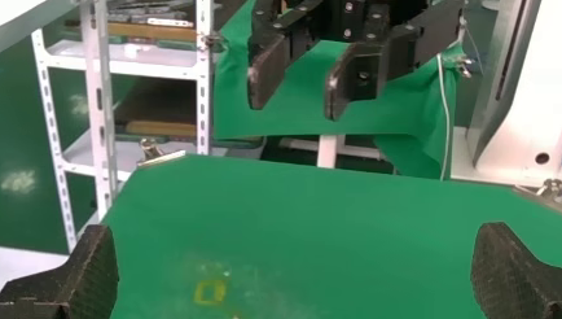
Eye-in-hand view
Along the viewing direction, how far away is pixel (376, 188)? 76.2 cm
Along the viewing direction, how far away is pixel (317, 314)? 55.1 cm
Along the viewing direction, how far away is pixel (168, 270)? 58.4 cm
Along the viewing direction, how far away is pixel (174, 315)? 53.0 cm
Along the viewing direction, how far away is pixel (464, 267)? 63.5 cm
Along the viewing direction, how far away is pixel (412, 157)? 144.4 cm
